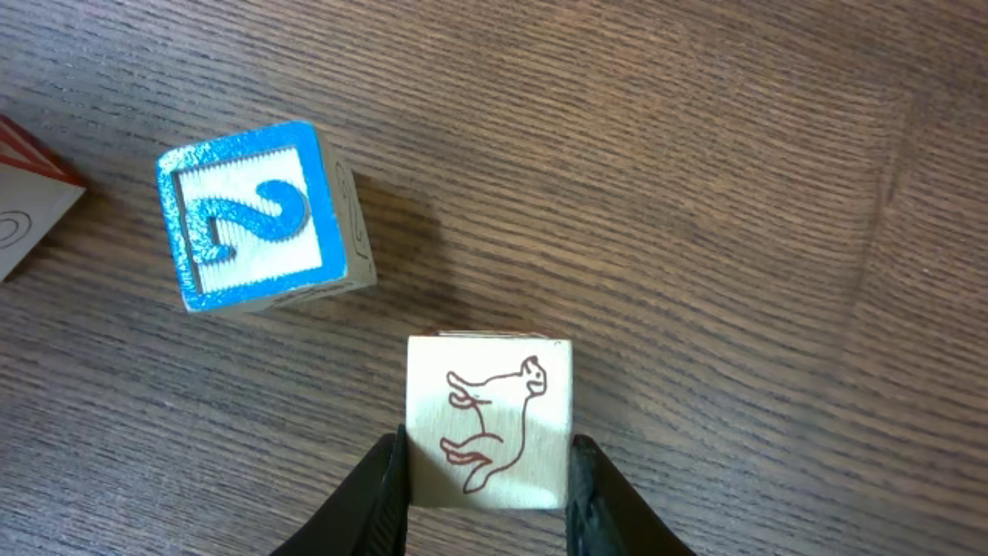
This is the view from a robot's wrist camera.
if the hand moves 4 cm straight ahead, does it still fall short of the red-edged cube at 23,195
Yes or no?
No.
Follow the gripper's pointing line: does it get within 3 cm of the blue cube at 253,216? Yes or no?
No.
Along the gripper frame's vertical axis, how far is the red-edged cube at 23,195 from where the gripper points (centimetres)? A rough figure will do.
4 cm up.
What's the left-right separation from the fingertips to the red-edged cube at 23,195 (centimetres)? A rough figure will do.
9 cm left.
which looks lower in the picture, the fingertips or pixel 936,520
Pixel 936,520.
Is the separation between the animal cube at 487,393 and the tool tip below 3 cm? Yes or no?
Yes.
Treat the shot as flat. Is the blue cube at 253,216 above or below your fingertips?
Above.
